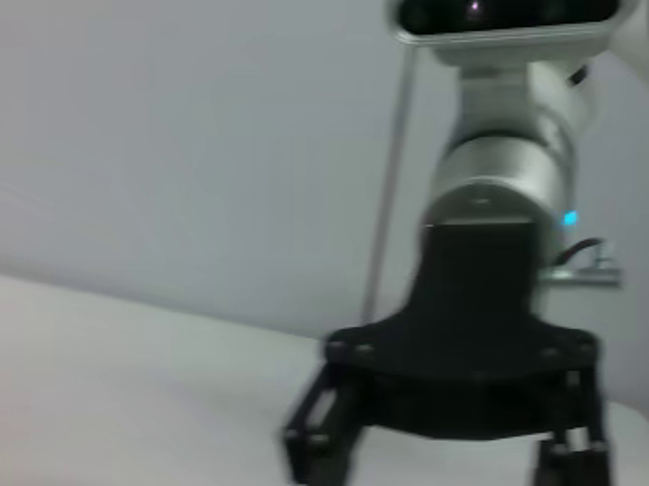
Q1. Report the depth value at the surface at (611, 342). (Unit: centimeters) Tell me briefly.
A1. In this image, the depth of the surface at (611, 342) is roughly 85.0 centimeters.

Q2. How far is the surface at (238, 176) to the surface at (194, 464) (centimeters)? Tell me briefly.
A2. As the crow flies, the surface at (238, 176) to the surface at (194, 464) is 33.0 centimeters.

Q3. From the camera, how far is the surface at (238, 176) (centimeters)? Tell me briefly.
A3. The camera is separated from the surface at (238, 176) by 90.0 centimeters.

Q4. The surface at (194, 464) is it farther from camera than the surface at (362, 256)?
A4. no

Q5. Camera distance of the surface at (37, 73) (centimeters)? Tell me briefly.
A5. From where the picture was taken, the surface at (37, 73) is about 89.9 centimeters away.

